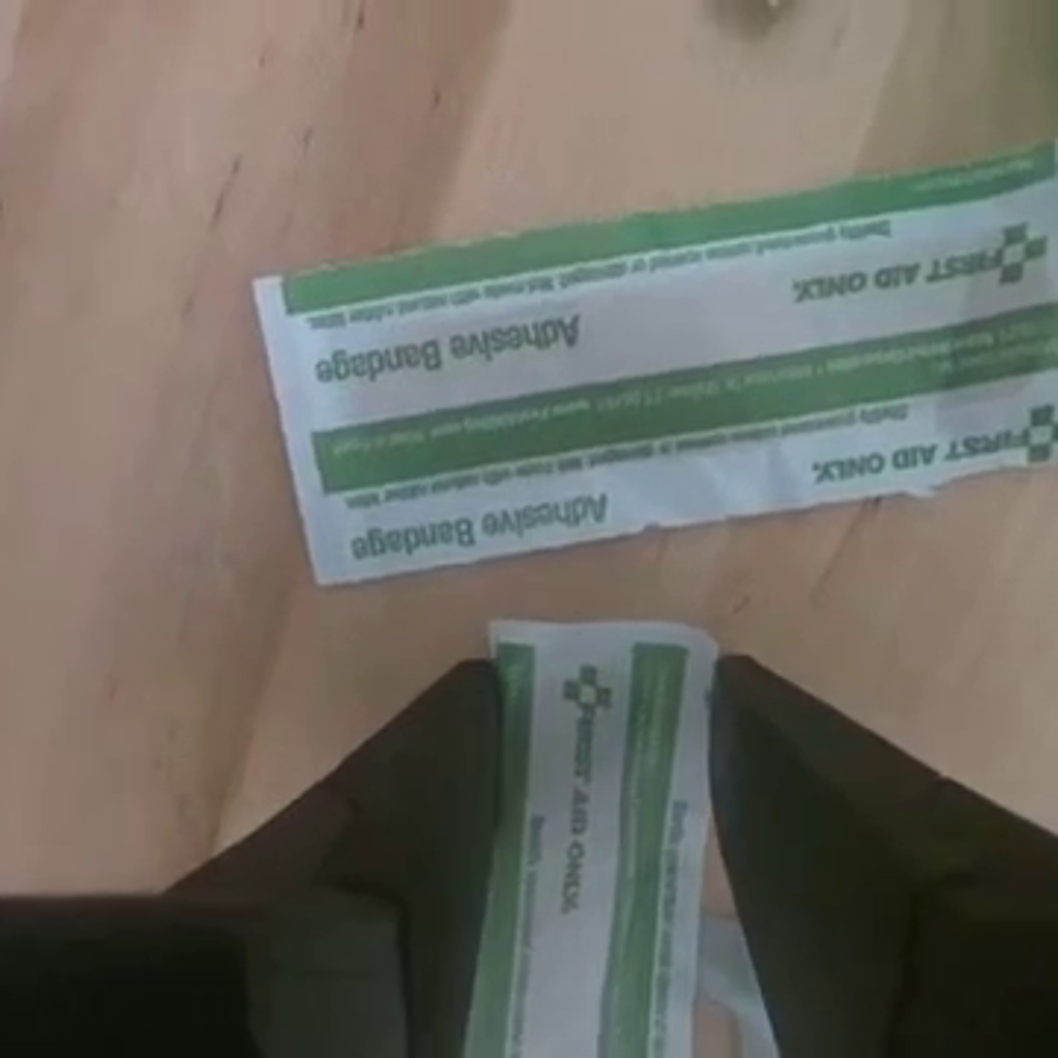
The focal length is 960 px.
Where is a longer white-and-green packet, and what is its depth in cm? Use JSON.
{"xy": [601, 380], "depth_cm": 10.5}
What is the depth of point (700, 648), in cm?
10.9
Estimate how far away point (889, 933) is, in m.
0.065
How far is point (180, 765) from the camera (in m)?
0.115
